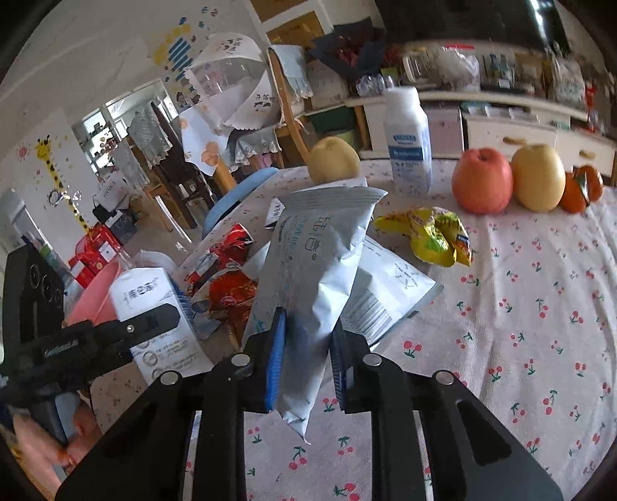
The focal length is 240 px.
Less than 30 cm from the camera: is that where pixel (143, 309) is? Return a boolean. true
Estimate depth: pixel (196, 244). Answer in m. The camera is 1.478 m from pixel (196, 244).
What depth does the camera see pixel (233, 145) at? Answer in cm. 137.1 cm, roughly.
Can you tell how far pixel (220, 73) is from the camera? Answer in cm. 95.0 cm.
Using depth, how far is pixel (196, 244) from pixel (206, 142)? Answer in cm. Just about 68.0 cm.
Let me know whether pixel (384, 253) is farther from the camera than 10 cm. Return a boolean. true
